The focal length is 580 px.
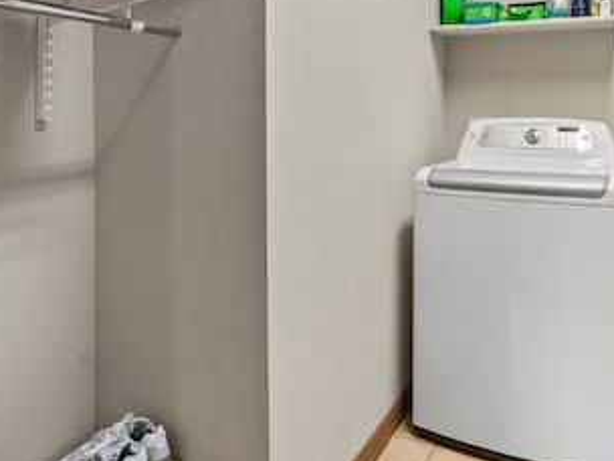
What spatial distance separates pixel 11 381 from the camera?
1.39m

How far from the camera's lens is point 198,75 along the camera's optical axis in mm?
1345

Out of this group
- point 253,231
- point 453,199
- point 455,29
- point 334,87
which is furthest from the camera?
point 455,29

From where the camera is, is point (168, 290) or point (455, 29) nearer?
point (168, 290)

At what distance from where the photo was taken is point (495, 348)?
1.86m

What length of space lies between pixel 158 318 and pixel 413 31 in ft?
4.56

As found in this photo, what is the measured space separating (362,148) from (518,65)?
107cm

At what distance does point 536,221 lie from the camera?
1.74 metres

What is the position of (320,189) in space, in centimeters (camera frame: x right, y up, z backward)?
(4, 11, -152)

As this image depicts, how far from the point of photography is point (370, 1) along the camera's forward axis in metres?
1.75

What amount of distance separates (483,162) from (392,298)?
0.60 meters

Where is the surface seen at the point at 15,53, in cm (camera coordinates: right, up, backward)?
(-66, 41, -134)

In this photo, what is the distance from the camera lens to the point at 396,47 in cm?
197

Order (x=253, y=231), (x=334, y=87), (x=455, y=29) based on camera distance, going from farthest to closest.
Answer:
(x=455, y=29), (x=334, y=87), (x=253, y=231)

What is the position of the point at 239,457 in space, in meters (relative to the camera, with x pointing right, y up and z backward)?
(-0.15, -0.52, -1.39)

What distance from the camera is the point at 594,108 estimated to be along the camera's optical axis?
228 centimetres

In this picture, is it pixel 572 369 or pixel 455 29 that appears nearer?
pixel 572 369

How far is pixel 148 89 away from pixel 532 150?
1.35 metres

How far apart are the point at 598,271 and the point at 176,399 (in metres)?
1.24

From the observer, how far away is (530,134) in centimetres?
205

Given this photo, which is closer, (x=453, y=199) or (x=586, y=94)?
(x=453, y=199)

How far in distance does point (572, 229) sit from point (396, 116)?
27.5 inches

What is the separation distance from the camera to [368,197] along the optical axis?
182 centimetres
